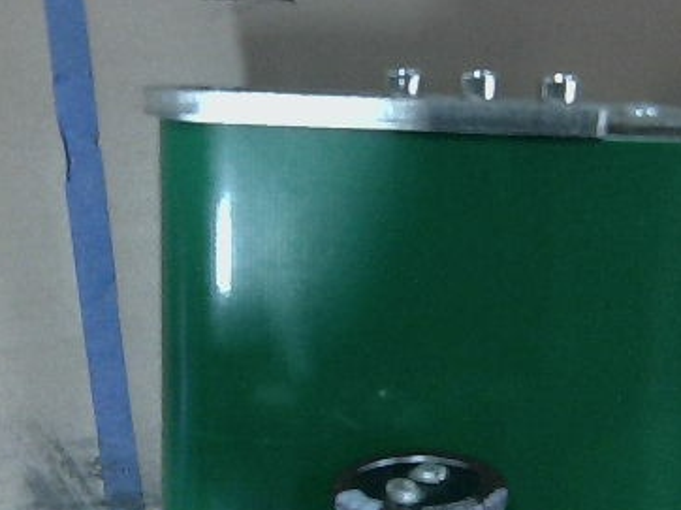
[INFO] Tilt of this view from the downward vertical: 12°
